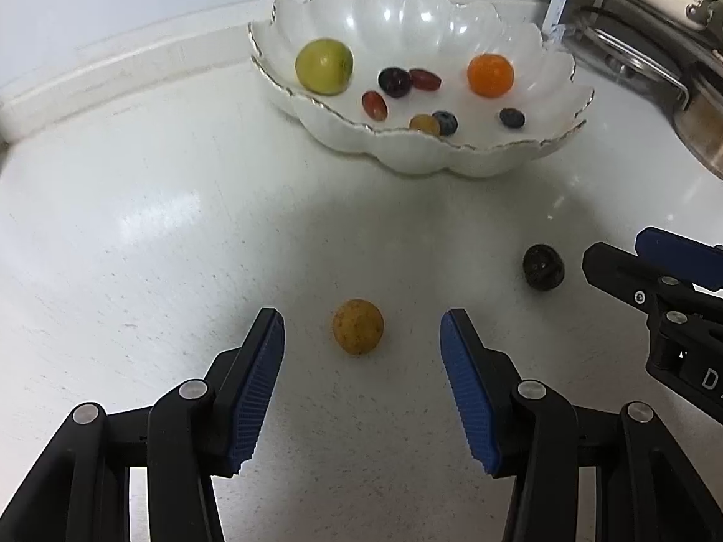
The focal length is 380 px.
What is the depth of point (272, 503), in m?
0.139
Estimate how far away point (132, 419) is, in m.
0.066
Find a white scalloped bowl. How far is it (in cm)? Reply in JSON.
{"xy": [388, 28], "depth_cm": 37.3}
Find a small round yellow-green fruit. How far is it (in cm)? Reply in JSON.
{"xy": [357, 323], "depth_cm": 18.0}
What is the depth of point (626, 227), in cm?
26.3
